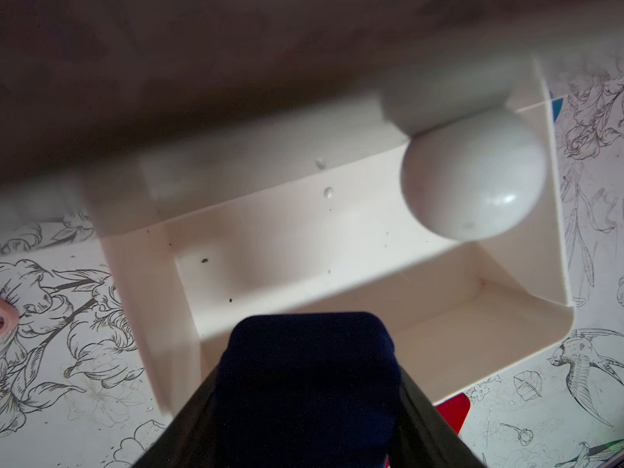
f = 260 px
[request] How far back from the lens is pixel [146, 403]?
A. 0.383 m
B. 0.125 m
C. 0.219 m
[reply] C.
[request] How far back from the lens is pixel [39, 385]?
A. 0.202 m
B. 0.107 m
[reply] A.
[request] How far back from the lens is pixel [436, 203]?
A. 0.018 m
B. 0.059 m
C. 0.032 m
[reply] B.
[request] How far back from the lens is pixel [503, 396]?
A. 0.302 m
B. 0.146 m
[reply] A.
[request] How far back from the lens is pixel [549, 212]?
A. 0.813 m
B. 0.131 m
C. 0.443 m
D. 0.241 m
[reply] B.
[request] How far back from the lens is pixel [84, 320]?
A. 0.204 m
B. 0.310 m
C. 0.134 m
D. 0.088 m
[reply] A.
